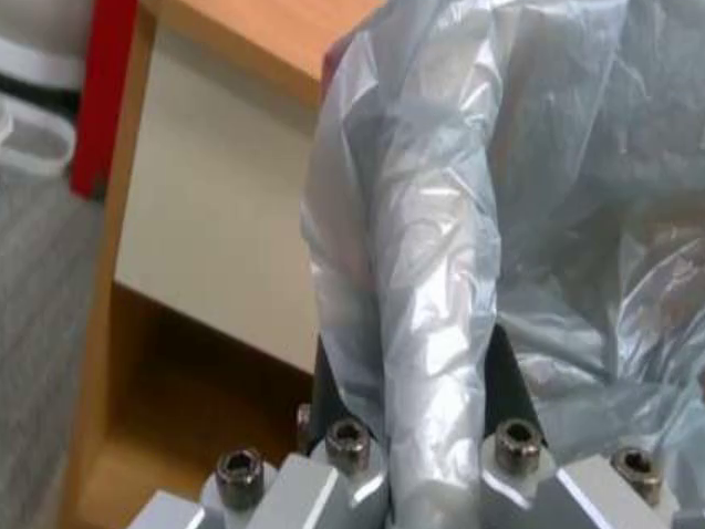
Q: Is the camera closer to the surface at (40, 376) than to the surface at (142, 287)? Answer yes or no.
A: no
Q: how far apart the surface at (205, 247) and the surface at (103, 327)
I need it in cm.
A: approx. 10cm
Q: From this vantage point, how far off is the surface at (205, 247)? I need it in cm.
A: approx. 37cm
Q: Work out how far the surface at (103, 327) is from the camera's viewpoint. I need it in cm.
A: approx. 40cm
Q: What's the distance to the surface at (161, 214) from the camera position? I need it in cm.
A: approx. 36cm
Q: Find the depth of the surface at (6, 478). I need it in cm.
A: approx. 54cm
